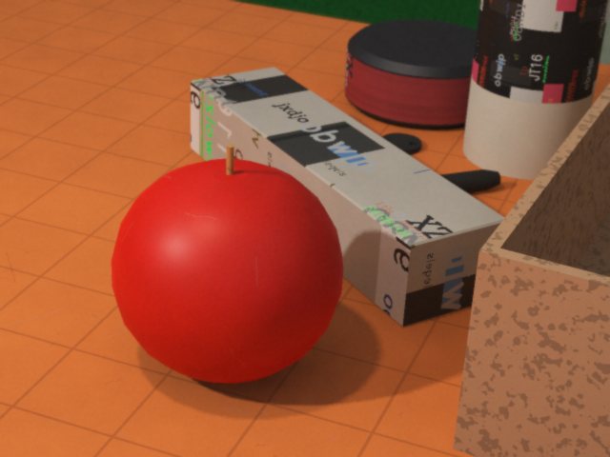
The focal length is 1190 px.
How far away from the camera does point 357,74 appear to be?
63.0 cm

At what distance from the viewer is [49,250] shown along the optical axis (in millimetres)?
495

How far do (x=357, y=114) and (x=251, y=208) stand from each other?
26.6 cm

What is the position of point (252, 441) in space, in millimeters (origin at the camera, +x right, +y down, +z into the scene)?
(-17, 70, 391)

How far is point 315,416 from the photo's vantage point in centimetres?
40.5

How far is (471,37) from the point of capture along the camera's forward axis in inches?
25.72

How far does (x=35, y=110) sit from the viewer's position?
0.624 metres

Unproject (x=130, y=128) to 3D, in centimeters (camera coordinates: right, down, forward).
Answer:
(-9.0, -5.1, 61.0)

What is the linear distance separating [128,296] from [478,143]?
0.249 meters

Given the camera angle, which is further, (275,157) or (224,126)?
(224,126)

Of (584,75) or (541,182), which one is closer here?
(541,182)

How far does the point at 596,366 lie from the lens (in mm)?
355

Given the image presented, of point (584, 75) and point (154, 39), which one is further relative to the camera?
point (154, 39)

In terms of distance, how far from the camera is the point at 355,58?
62.9 centimetres

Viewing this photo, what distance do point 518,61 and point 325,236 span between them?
0.648 ft

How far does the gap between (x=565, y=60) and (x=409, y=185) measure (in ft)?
0.391

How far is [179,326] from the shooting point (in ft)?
1.253
